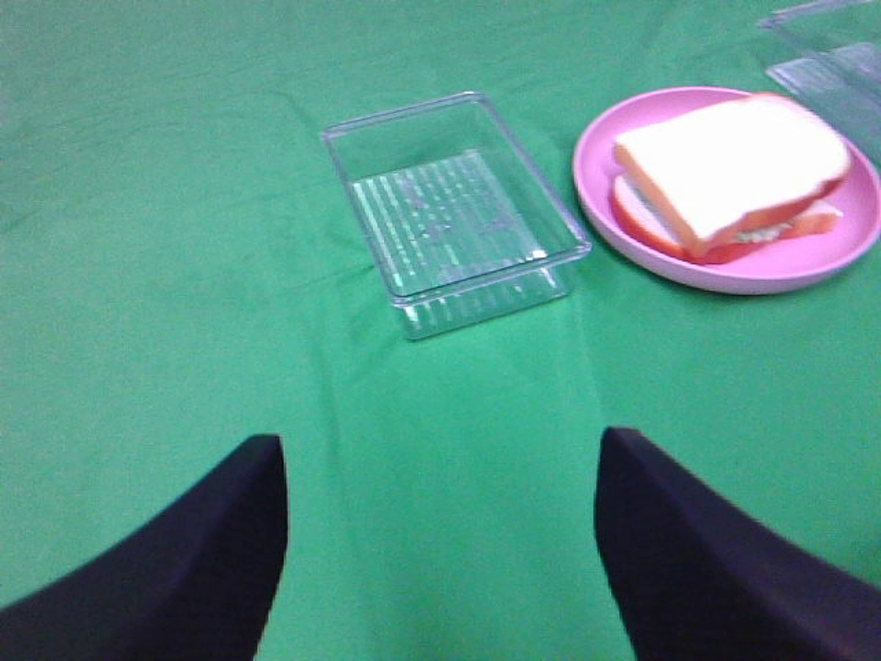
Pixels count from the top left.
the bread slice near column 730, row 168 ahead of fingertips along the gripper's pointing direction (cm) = 36.8
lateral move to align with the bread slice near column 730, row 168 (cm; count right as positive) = 20.7
